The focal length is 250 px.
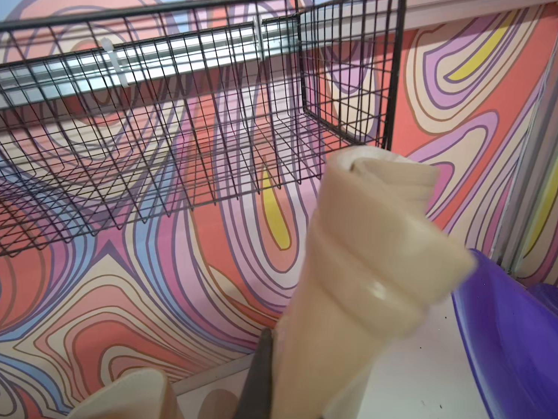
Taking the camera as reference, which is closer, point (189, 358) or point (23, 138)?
point (23, 138)

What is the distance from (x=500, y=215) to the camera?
0.516 m

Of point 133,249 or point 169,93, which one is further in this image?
point 133,249

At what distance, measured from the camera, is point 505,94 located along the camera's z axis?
0.393 m

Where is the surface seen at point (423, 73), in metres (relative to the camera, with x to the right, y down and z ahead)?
(0.200, -0.176, 0.346)

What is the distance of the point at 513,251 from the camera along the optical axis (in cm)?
52.9

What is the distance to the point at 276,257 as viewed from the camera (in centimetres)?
41.4

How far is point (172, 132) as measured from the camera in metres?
0.295

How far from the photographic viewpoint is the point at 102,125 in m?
0.272

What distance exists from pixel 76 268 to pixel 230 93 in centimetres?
29.6

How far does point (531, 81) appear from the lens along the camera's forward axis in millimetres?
393

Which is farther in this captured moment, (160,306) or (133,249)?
(160,306)

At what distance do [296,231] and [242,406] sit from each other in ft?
1.124

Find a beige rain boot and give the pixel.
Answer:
(373, 261)

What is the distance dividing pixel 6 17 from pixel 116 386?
1.024 ft

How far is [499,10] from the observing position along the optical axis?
0.956 ft

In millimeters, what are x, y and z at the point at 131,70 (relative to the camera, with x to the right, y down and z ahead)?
(-133, -116, 219)

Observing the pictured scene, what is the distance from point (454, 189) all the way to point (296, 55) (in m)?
0.361
